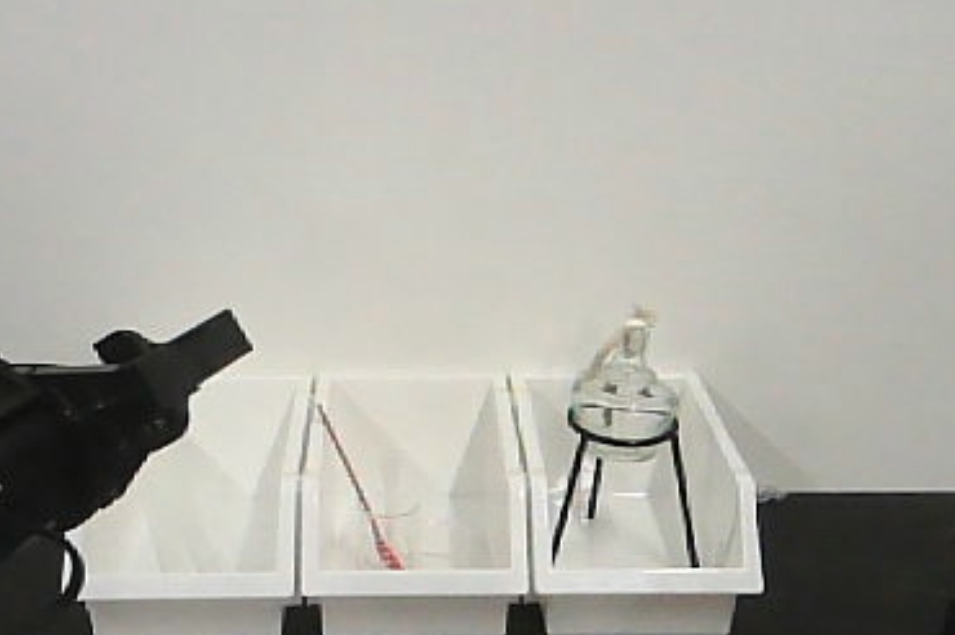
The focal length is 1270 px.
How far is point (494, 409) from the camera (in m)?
1.026
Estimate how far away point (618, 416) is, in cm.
93.8
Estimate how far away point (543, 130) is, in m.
0.957
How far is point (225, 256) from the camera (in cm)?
99.4
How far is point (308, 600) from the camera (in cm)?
85.3
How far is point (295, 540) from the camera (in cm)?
85.7
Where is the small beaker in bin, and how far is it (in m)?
(401, 520), 1.020 m
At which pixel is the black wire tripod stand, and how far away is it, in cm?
(669, 440), 99.7 cm
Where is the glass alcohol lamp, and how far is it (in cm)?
(625, 411), 93.6 cm
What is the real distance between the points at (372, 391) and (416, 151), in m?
0.197
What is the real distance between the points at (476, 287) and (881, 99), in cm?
33.8
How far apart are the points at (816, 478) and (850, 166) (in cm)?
26.6
